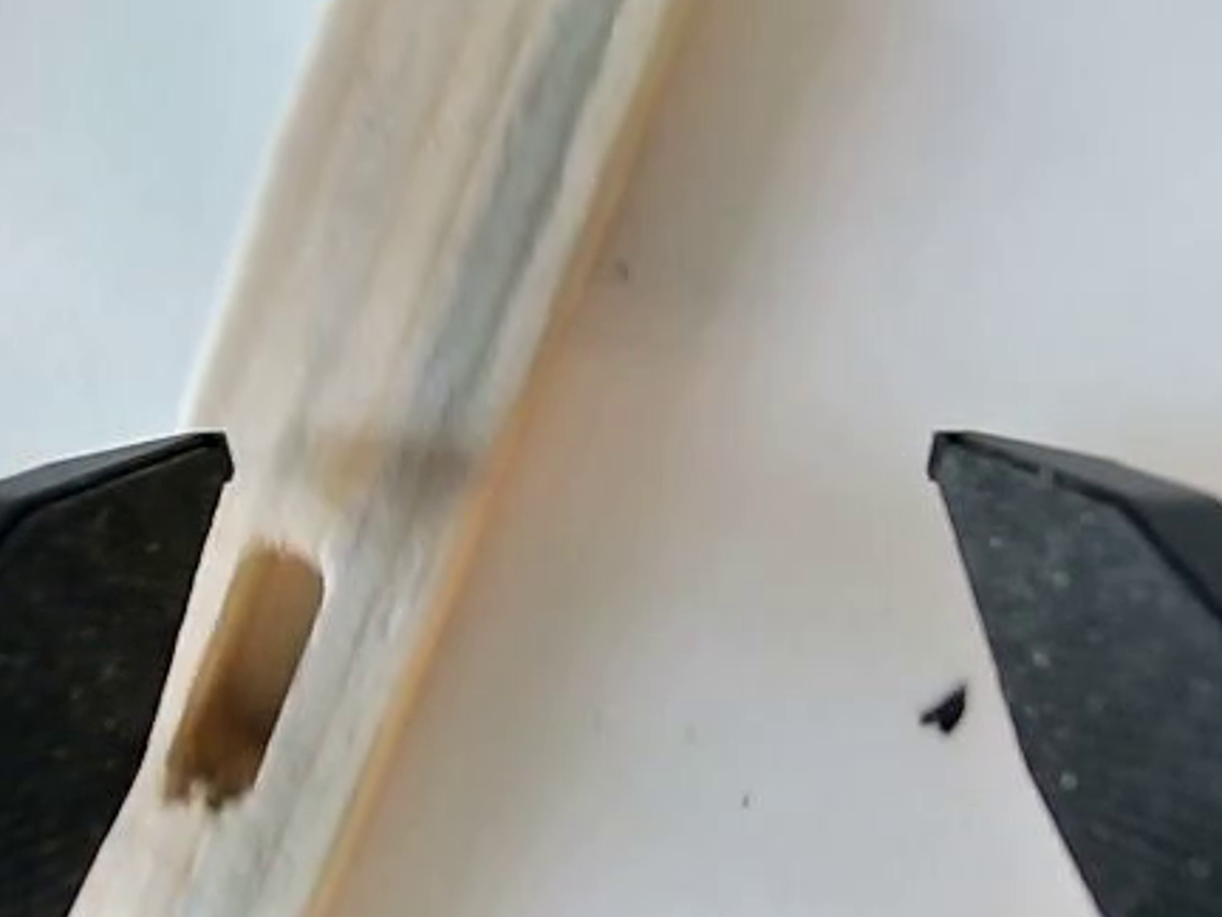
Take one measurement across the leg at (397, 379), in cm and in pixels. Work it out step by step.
True span ≈ 3.7 cm
Opposite edges: (219, 320), (512, 418)
Apparent span = √((512 - 219)² + (418 - 320)²) = 309 px
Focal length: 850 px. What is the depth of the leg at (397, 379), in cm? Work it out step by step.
Distance from the camera = focal length × true span / apparent span = 850 × 3.7 / 309 = 10.2 cm
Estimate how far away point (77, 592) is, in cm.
7.2
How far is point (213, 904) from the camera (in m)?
0.11
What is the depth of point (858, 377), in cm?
11.1
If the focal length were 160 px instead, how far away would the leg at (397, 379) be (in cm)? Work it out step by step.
Distance from the camera = focal length × true span / apparent span = 160 × 3.7 / 309 = 1.9 cm
